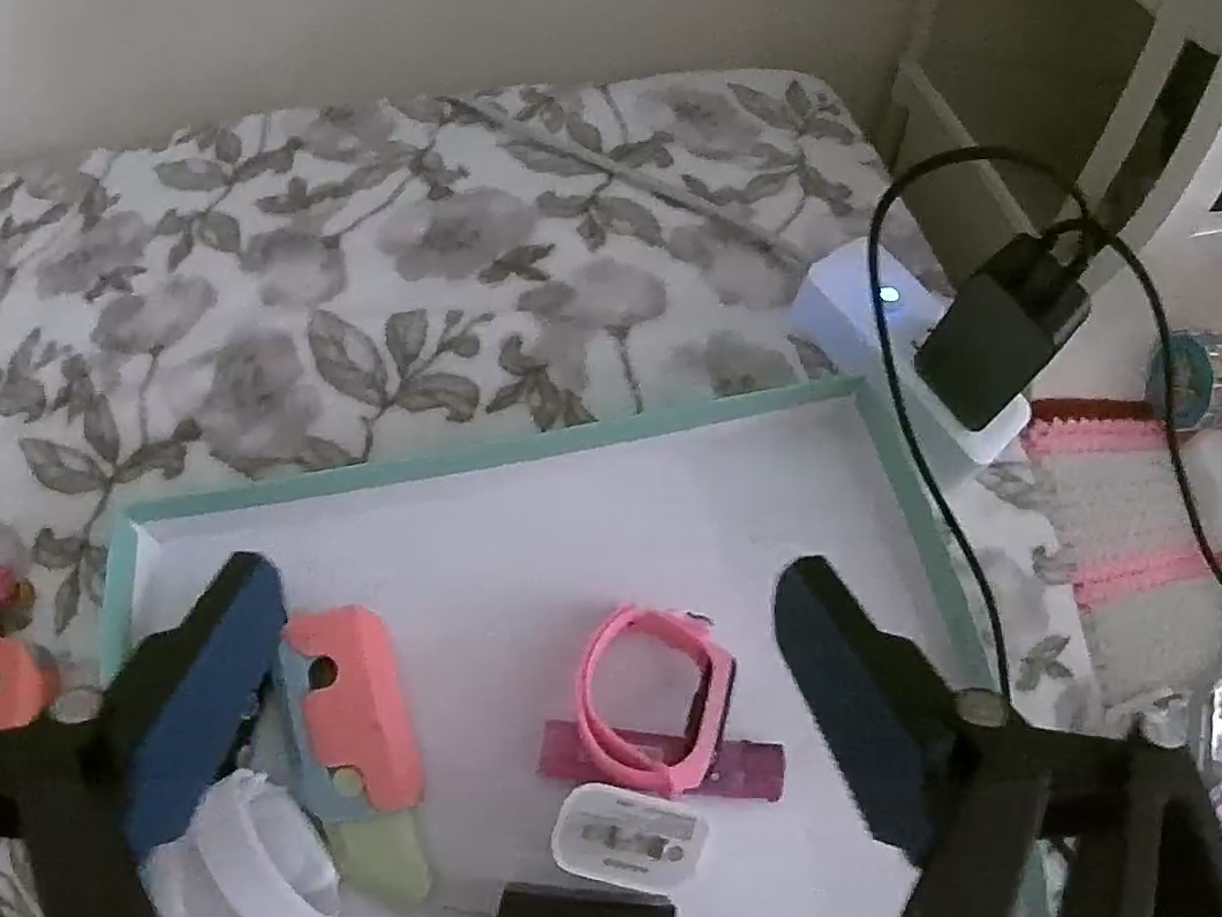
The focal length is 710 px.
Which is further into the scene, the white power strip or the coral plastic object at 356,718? The white power strip
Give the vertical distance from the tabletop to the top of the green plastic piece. 1.7 centimeters
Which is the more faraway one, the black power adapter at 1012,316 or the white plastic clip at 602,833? The black power adapter
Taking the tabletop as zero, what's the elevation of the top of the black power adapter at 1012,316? 10.2 centimeters
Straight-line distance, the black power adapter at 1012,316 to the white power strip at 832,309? 9.0 centimeters
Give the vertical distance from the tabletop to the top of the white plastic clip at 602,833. 4.6 centimeters
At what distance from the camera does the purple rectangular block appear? 19.4 centimeters
